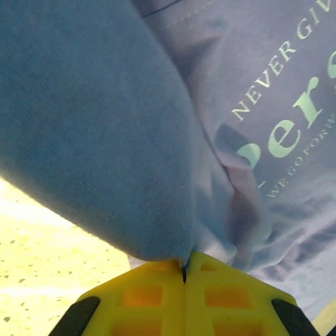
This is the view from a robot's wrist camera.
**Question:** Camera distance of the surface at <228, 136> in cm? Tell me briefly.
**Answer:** 15.8 centimetres, roughly.

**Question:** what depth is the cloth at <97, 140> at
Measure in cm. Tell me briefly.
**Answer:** About 9.8 centimetres.

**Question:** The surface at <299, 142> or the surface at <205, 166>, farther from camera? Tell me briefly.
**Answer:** The surface at <299, 142>.

